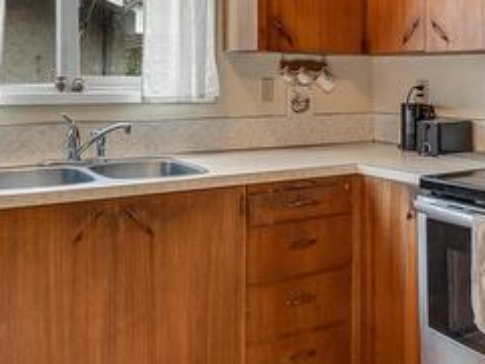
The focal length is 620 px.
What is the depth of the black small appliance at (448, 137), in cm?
266.9
